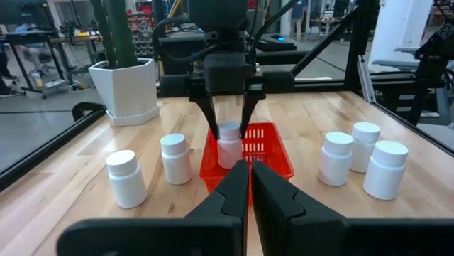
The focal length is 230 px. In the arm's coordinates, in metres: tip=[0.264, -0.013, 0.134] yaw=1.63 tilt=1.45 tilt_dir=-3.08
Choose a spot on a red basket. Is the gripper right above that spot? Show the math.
Red basket: pixel (264, 148)
Spot straight below the gripper: below the picture
Error right in the picture ~ 0.040 m
Error up in the picture ~ 0.216 m
Picture right, in the arm's axes = (cos(yaw), sin(yaw)) = (cos(1.63), sin(1.63)) = (-0.059, 0.998)
Picture up, in the arm's axes = (-sin(yaw), cos(yaw)) = (-0.998, -0.059)
Move = error right * picture right + error up * picture up = 0.040 * (-0.059, 0.998) + 0.216 * (-0.998, -0.059) = (-0.218, 0.027) m
New position = tip + move = (0.264, -0.013) + (-0.218, 0.027) = (0.046, 0.014) m
Length of the move = sqrt((-0.218)**2 + 0.027**2) = 0.220 m
Lined up (within 0.02 m)? 0.220 >= 0.02, so no
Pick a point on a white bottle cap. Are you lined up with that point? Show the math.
White bottle cap: pixel (366, 130)
Spot straight below the gripper: below the picture
Error right in the picture ~ 0.155 m
Error up in the picture ~ 0.158 m
Picture right, in the arm's axes = (cos(yaw), sin(yaw)) = (cos(1.63), sin(1.63)) = (-0.059, 0.998)
Picture up, in the arm's axes = (-sin(yaw), cos(yaw)) = (-0.998, -0.059)
Move = error right * picture right + error up * picture up = 0.155 * (-0.059, 0.998) + 0.158 * (-0.998, -0.059) = (-0.167, 0.145) m
New position = tip + move = (0.264, -0.013) + (-0.167, 0.145) = (0.097, 0.132) m
Length of the move = sqrt((-0.167)**2 + 0.145**2) = 0.221 m
Lined up (within 0.02 m)? 0.221 >= 0.02, so no
